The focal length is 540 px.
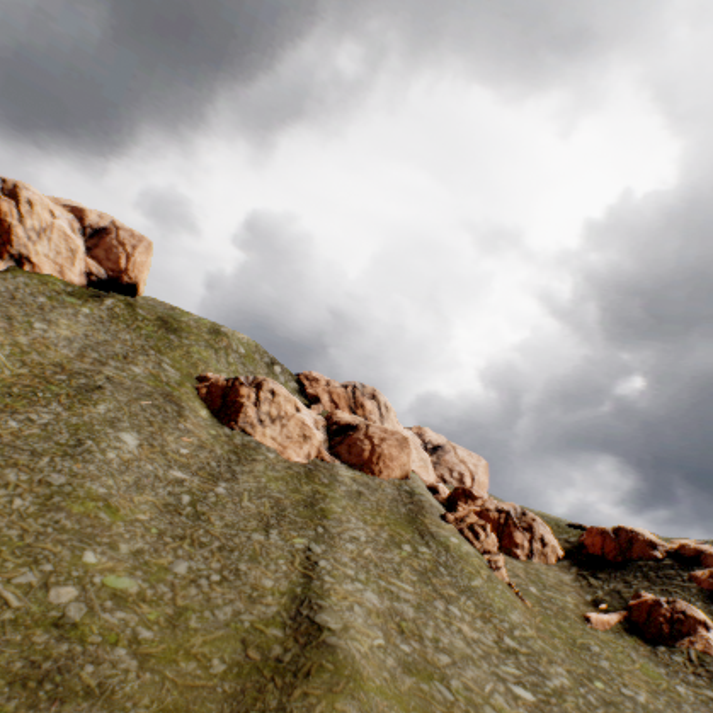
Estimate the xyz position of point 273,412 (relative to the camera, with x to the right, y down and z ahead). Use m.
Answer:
(-8.88, 6.40, 58.68)

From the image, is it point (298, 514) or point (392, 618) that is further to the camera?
point (298, 514)

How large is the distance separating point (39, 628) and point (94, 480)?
1333 cm

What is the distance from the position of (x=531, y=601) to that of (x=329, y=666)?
23952mm

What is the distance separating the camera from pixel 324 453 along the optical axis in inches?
2204

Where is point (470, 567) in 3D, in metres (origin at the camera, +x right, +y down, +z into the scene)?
(9.07, 16.91, 41.65)

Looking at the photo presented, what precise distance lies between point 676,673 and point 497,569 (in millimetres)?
13961

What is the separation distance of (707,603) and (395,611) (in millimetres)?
30466

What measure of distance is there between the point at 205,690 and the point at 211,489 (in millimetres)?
19824

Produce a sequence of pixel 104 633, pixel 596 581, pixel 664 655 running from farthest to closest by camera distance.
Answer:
pixel 596 581 > pixel 664 655 > pixel 104 633

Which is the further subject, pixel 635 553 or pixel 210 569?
pixel 635 553

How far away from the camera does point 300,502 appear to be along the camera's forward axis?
4307cm

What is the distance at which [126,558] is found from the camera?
29.9 m

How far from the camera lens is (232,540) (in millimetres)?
35032

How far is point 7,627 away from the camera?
76.1 ft

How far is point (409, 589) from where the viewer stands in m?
35.1

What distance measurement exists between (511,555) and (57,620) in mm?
40209

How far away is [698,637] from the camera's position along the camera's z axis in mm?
38845

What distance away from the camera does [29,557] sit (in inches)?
1092

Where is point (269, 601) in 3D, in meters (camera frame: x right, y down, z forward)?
(-4.79, 13.76, 29.49)

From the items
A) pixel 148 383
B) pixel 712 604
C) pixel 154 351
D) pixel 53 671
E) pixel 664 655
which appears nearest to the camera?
pixel 53 671

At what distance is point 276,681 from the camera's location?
914 inches

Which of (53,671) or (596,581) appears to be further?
(596,581)
